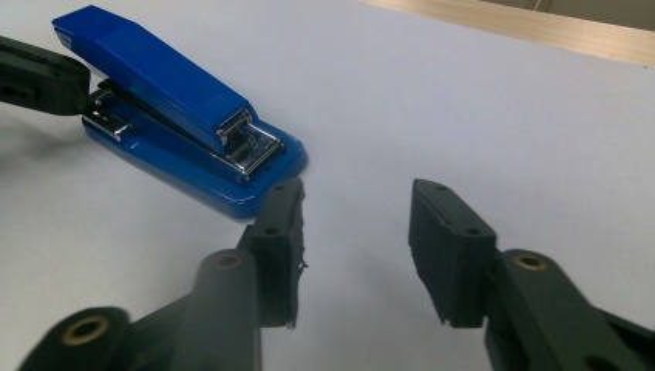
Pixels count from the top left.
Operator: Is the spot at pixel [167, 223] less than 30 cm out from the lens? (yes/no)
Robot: yes
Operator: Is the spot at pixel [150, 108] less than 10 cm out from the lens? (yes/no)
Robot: no
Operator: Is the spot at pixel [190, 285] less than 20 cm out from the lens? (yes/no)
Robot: yes
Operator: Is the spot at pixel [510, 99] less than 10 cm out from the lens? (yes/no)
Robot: no
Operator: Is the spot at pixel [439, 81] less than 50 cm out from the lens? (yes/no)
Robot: yes
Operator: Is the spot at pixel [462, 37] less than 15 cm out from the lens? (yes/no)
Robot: no
